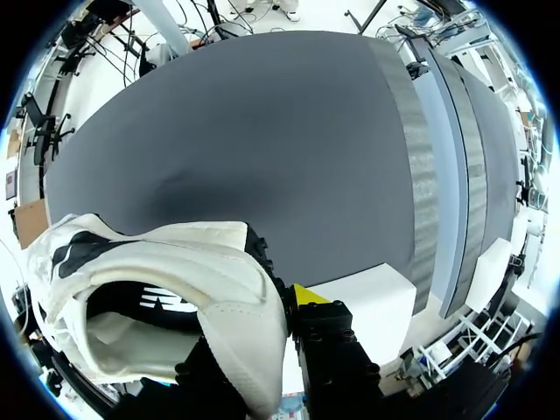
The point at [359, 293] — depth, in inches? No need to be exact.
around 14 inches

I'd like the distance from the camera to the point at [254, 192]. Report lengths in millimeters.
around 387 millimeters

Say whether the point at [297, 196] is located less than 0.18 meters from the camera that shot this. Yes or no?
no

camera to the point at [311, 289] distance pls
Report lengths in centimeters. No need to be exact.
around 42 centimeters

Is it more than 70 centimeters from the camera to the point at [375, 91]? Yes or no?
no

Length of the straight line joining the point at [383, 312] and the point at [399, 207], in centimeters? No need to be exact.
around 27 centimeters

